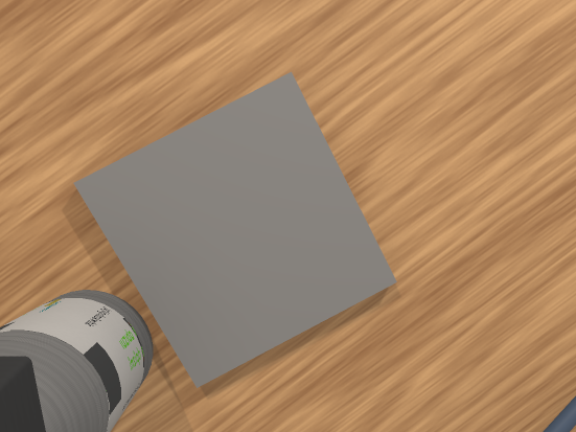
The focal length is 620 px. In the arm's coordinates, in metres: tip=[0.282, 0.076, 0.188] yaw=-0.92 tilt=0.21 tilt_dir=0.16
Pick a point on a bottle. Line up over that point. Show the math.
Bottle: pixel (77, 373)
Spot straight below the gripper: (313, 300)
Offset right in the picture ≈ -0.059 m
Offset up in the picture ≈ -0.004 m
Picture right, in the arm's axes = (cos(yaw), sin(yaw)) = (cos(-0.92), sin(-0.92)) = (0.606, -0.796)
Picture up, in the arm's axes = (-sin(yaw), cos(yaw)) = (0.796, 0.606)
Move = offset right × picture right + offset up × picture up = -0.059 × (0.606, -0.796) + (-0.004) × (0.796, 0.606) = (-0.039, 0.045) m
Goal = tip + move = (0.282, 0.076) + (-0.039, 0.045) = (0.243, 0.121) m
Length of the move = √((-0.039)² + 0.045²) = 0.060 m
Lined up already (within 0.02 m)? 0.060 ≥ 0.02, so no
